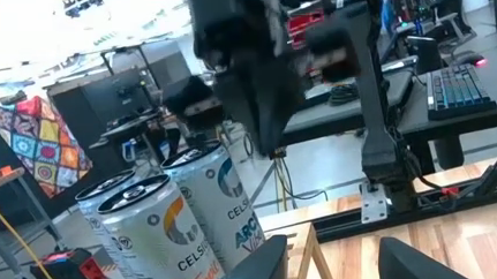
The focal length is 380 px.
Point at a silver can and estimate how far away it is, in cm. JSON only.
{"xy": [149, 219], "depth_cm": 24.7}
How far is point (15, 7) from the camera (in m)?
4.262
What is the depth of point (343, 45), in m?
0.321
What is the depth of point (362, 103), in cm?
64.1
